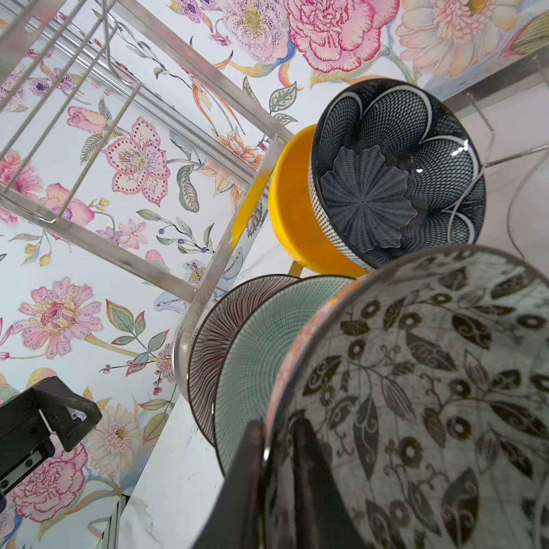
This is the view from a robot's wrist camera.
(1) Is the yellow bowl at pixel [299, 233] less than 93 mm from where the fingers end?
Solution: no
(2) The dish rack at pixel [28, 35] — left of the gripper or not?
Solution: yes
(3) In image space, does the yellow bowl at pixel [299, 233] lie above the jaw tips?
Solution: yes
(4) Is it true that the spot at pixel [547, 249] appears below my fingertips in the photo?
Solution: no
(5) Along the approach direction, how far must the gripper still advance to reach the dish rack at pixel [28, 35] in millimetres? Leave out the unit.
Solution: 182
